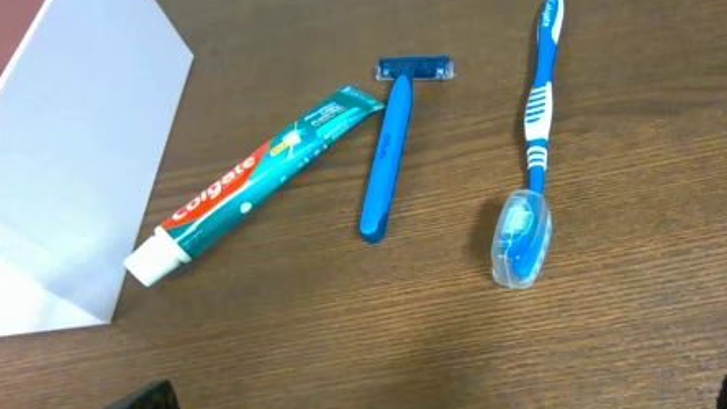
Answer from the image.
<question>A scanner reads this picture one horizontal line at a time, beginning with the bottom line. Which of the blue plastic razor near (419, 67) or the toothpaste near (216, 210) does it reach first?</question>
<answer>The toothpaste.</answer>
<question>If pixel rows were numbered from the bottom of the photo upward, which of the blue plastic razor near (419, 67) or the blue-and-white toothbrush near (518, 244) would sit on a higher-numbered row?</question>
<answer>The blue plastic razor.</answer>
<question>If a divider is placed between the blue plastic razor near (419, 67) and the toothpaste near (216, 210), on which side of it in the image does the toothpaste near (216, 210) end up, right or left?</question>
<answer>Left.</answer>
